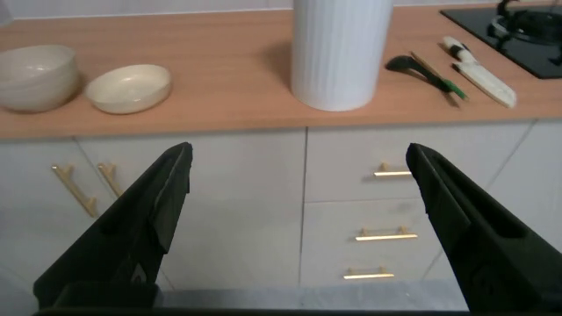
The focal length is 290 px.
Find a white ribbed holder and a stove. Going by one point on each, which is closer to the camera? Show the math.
White ribbed holder: pixel (342, 48), depth ~ 34.1 cm
Stove: pixel (517, 25), depth ~ 60.0 cm
Compare the depths: 34.1 < 60.0
Answer: white ribbed holder
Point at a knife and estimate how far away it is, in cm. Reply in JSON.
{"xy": [478, 75], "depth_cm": 45.8}
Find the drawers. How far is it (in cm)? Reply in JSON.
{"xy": [386, 237], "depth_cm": 62.4}
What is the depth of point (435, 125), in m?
0.43
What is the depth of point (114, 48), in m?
0.58
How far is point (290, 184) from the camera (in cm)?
50.8
